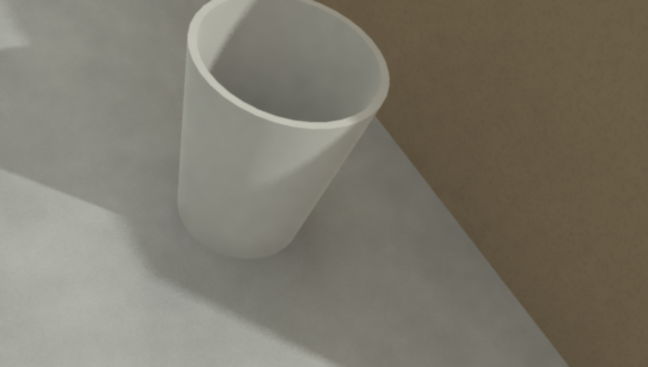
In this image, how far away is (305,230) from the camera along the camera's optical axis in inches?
14.81

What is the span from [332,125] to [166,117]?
12.2 centimetres

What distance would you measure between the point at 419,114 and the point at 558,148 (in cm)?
8.0

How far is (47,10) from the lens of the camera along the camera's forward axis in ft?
1.384

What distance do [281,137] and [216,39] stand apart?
59mm

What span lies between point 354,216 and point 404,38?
8.4 centimetres

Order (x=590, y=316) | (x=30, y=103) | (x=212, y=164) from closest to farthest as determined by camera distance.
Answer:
(x=212, y=164), (x=590, y=316), (x=30, y=103)

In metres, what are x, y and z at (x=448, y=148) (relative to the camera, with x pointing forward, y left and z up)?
(0.400, -0.054, 0.015)

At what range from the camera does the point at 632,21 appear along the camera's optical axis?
1.012 feet

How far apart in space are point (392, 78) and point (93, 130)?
13.5 cm

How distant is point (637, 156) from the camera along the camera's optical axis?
31.8 cm

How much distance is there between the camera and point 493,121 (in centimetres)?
37.3

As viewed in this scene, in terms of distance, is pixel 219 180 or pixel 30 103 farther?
pixel 30 103

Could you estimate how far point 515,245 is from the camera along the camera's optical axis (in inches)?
14.87

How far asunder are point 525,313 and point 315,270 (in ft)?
0.296

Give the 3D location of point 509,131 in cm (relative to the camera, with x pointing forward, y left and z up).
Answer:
(36.7, -7.4, 2.1)

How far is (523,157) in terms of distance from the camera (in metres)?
0.364

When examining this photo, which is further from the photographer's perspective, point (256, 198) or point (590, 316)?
point (590, 316)

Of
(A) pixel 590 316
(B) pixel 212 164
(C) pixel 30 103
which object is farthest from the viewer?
(C) pixel 30 103

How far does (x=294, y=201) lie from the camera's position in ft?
1.083

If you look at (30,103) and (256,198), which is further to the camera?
(30,103)

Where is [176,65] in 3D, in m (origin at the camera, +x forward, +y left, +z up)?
(0.422, 0.067, 0.054)

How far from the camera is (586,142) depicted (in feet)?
1.101
